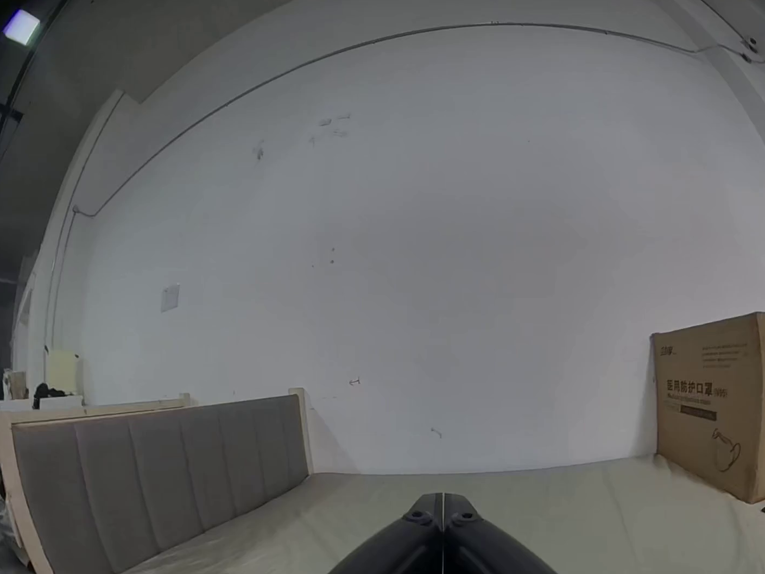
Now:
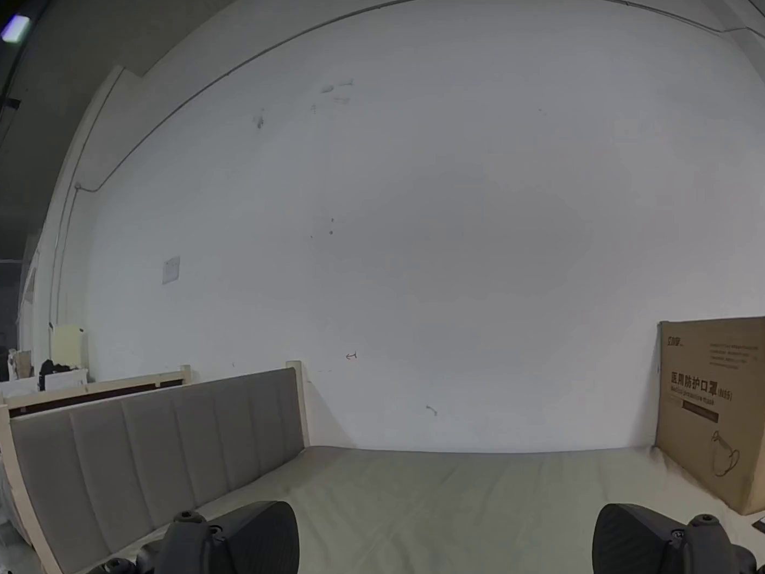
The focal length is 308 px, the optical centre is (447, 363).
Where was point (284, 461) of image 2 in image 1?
[289, 488]
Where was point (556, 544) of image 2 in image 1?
[574, 547]
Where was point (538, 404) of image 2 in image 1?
[540, 421]
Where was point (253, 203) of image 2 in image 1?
[254, 233]
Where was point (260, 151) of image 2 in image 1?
[260, 182]
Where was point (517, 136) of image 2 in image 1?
[507, 165]
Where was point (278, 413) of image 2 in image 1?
[283, 439]
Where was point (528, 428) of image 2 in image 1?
[532, 445]
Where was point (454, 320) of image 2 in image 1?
[455, 343]
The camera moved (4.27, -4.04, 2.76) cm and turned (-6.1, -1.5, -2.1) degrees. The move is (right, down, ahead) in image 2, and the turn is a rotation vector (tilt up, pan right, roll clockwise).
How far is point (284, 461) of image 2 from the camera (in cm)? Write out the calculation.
In image 1: (289, 488)
Lens distortion: too large to triangulate
Depth by eye ≈ 109.4 cm
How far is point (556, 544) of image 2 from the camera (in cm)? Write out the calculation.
In image 1: (574, 547)
Lens distortion: too large to triangulate
Depth by eye ≈ 56.0 cm
